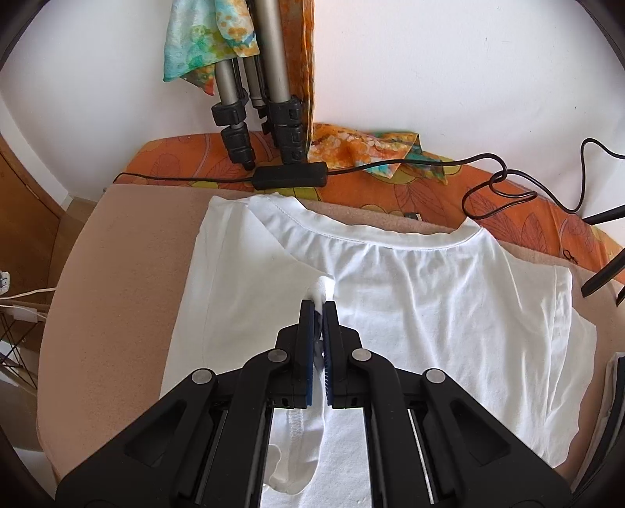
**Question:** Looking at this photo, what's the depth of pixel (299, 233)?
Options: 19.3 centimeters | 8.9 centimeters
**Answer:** 19.3 centimeters

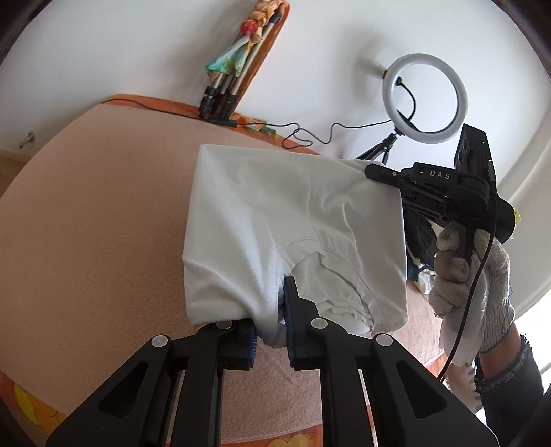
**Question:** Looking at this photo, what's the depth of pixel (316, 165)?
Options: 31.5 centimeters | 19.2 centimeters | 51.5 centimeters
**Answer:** 19.2 centimeters

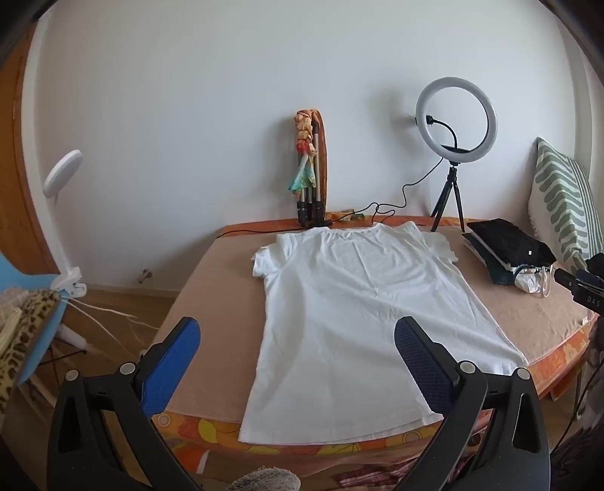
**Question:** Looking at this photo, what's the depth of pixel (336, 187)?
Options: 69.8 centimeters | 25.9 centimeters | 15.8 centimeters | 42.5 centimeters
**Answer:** 69.8 centimeters

